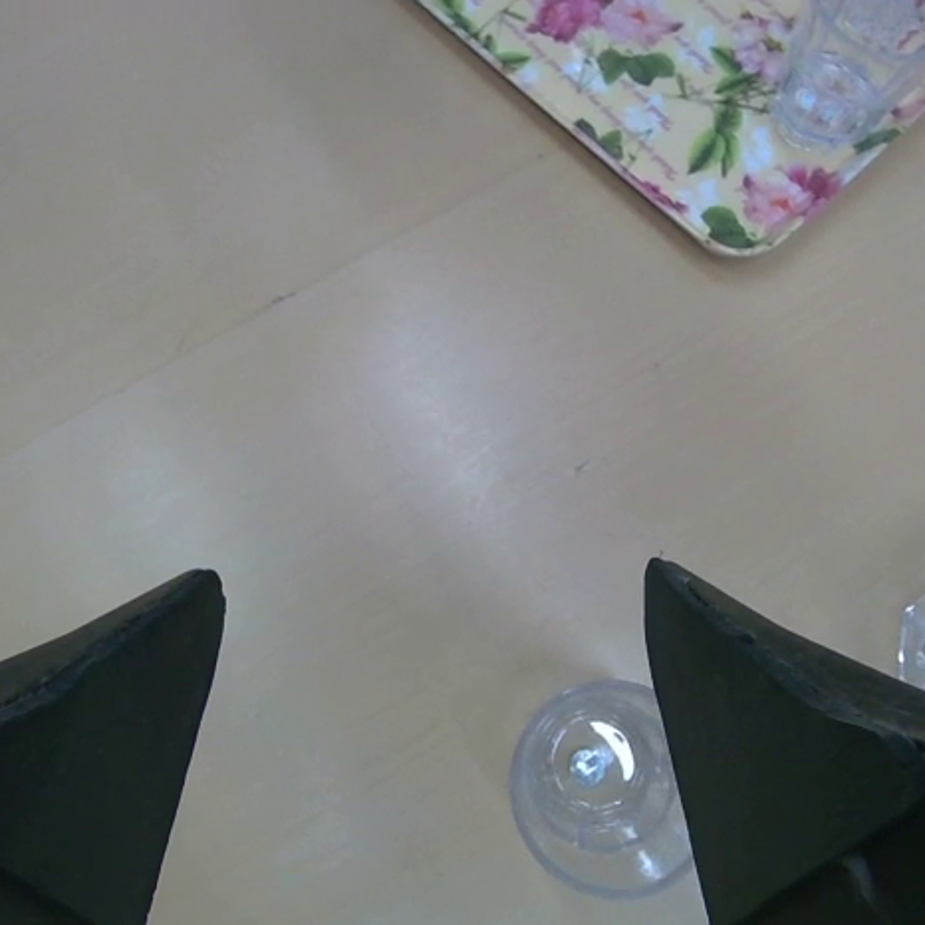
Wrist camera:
Hit the small tumbler at pixel (862, 54) sideways toward the nearest side edge of the frame. Which way is that, right or left?
(A) left
(B) right

(B) right

Taking rightward in the camera view as positive, is the sideways position of the small tumbler at pixel (862, 54) minus that of the gripper positive or negative?
(A) positive
(B) negative

(A) positive

Which side of the image centre is crowded by the floral tray at pixel (663, 84), right or left?
(A) left
(B) right

(B) right

Should a rope on the floral tray at pixel (663, 84) be pulled leftwards to centre it in the frame?
(A) yes
(B) no

(A) yes

